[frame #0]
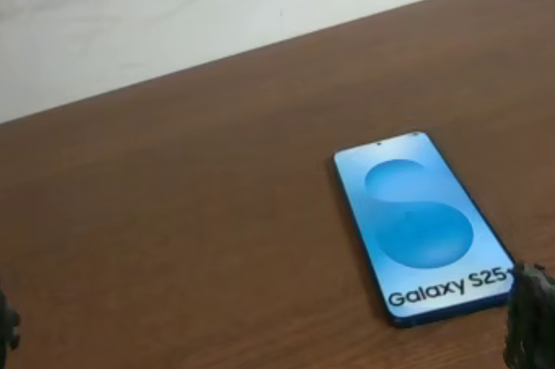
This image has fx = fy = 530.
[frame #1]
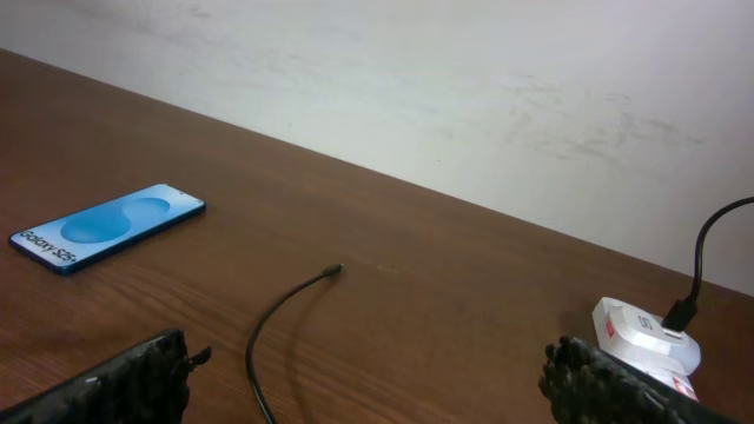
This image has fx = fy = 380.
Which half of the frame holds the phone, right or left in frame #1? left
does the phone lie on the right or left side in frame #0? right
